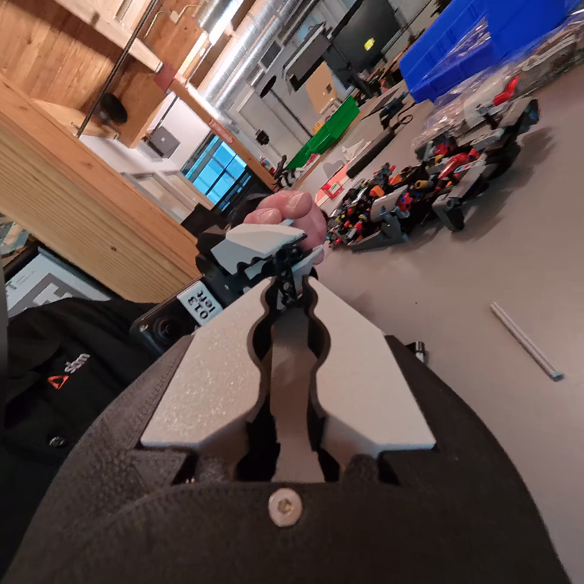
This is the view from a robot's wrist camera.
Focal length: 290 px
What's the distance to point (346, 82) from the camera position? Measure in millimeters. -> Roughly 4729 millimeters.
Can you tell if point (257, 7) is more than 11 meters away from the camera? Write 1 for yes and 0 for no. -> 0
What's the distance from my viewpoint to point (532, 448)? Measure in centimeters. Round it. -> Roughly 12 centimeters.
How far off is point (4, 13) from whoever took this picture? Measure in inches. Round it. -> Roughly 101 inches.
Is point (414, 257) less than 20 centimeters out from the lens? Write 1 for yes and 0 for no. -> 0
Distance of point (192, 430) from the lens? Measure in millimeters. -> Roughly 64 millimeters.
